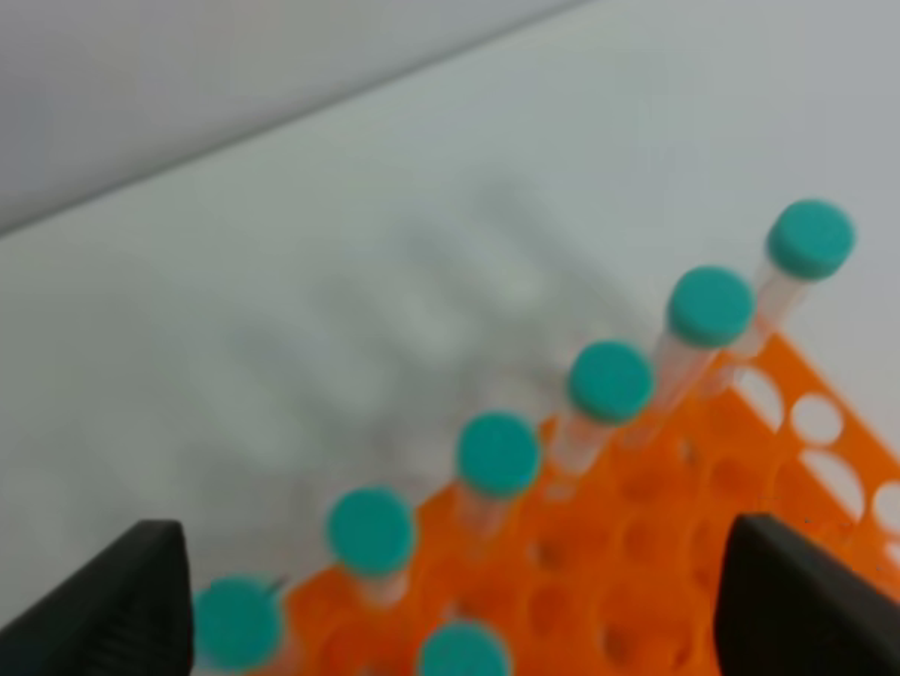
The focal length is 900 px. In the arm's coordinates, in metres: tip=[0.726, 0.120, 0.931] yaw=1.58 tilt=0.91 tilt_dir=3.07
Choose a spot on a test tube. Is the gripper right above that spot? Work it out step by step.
Test tube: at (370, 526)
Spot straight below the gripper: below the picture
Error right in the picture ≈ -0.009 m
Error up in the picture ≈ 0.036 m
Picture right, in the arm's axes = (cos(yaw), sin(yaw)) = (cos(1.58), sin(1.58)) = (-0.009, 1.000)
Picture up, in the arm's axes = (-sin(yaw), cos(yaw)) = (-1.000, -0.009)
Move = error right × picture right + error up × picture up = -0.009 × (-0.009, 1.000) + 0.036 × (-1.000, -0.009) = (-0.036, -0.009) m
New position = tip + move = (0.726, 0.120) + (-0.036, -0.009) = (0.690, 0.111) m
Length of the move = √((-0.036)² + (-0.009)²) = 0.037 m
Lined up (within 0.02 m)? 0.037 ≥ 0.02, so no
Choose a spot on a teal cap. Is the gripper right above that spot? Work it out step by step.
Teal cap: at (813, 236)
Spot straight below the gripper: below the picture
Error right in the picture ≈ 0.113 m
Error up in the picture ≈ 0.119 m
Picture right, in the arm's axes = (cos(yaw), sin(yaw)) = (cos(1.58), sin(1.58)) = (-0.009, 1.000)
Picture up, in the arm's axes = (-sin(yaw), cos(yaw)) = (-1.000, -0.009)
Move = error right × picture right + error up × picture up = 0.113 × (-0.009, 1.000) + 0.119 × (-1.000, -0.009) = (-0.120, 0.112) m
New position = tip + move = (0.726, 0.120) + (-0.120, 0.112) = (0.606, 0.232) m
Length of the move = √((-0.120)² + 0.112²) = 0.164 m
Lined up (within 0.02 m)? 0.164 ≥ 0.02, so no
